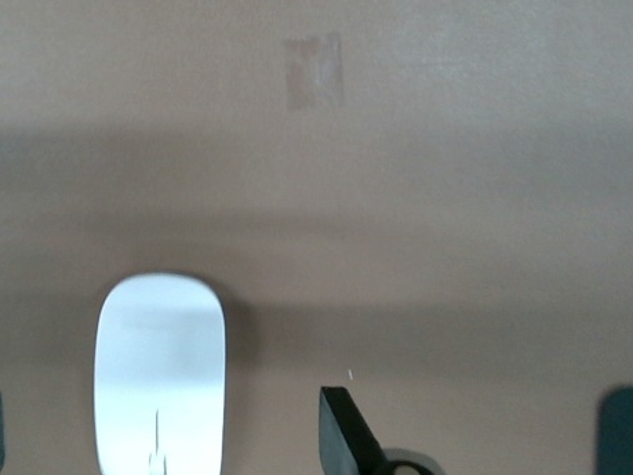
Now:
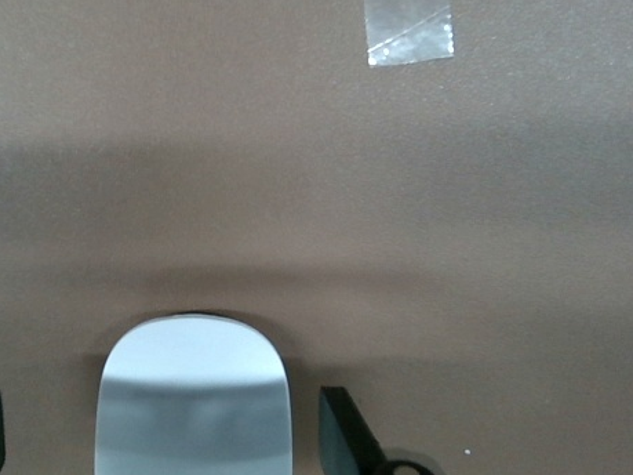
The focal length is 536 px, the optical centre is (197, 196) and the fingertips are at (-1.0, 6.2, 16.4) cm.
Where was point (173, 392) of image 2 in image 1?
[147, 323]
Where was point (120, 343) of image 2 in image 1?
[113, 291]
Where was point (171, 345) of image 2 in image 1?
[150, 293]
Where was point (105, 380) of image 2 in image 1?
[101, 315]
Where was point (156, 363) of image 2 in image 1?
[140, 305]
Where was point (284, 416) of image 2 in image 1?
[220, 338]
